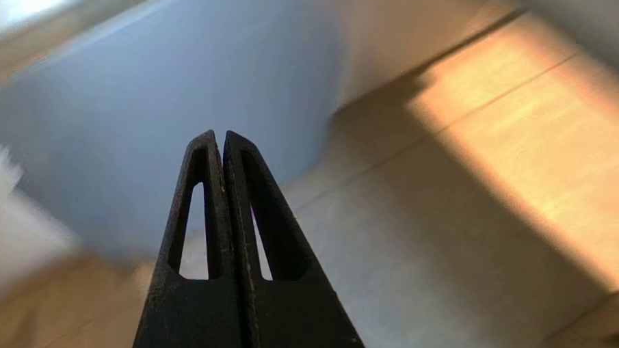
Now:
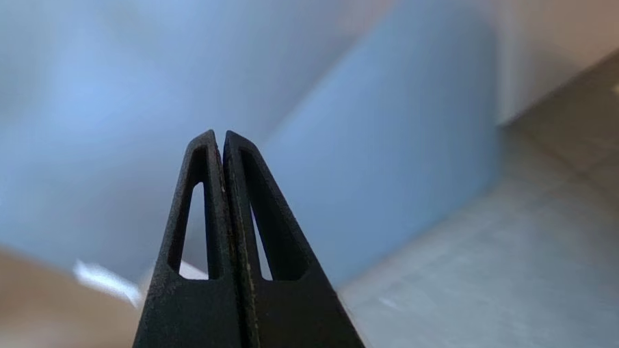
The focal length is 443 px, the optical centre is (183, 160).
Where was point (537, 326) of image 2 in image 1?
[334, 284]
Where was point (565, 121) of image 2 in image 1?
[376, 117]
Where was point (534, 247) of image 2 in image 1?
[340, 219]
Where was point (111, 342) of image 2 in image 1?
out of view
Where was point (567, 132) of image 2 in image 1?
[376, 127]
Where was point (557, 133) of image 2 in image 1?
[369, 127]
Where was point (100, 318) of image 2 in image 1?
out of view
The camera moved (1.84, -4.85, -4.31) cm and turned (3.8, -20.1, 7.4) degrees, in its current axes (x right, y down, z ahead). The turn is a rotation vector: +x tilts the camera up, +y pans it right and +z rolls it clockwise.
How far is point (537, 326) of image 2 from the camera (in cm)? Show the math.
In image 1: (334, 284)
Lens distortion: too large to triangulate
Depth ≈ 88.3 cm
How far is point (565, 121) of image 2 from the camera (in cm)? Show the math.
In image 1: (376, 117)
Lens distortion: too large to triangulate
Depth ≈ 102.0 cm
